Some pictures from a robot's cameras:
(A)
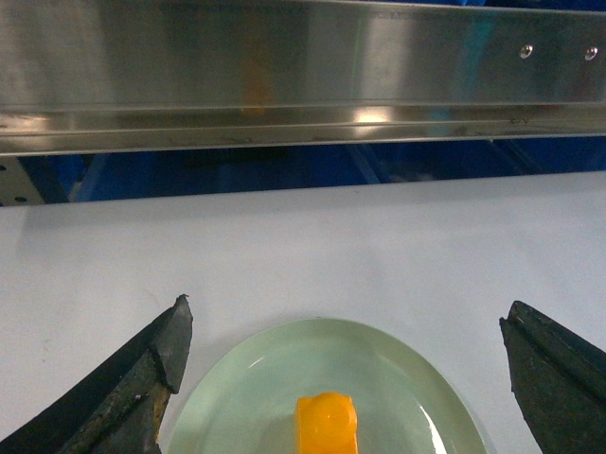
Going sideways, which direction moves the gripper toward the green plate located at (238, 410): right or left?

left

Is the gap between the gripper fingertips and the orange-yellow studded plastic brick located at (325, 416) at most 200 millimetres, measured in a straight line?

Yes

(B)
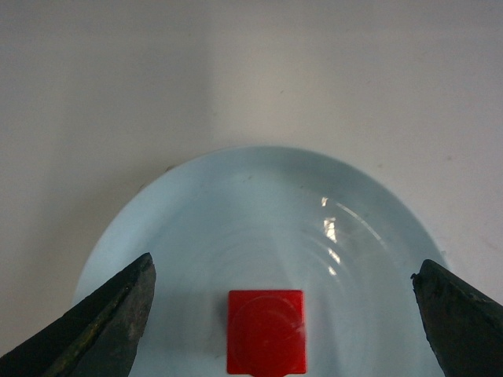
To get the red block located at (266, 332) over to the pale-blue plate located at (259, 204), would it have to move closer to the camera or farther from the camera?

farther

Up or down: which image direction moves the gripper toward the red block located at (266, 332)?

down

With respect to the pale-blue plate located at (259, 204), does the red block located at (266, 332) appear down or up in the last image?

down

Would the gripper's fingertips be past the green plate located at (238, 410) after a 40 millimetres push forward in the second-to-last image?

No

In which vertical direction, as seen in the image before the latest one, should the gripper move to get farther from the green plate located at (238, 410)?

up

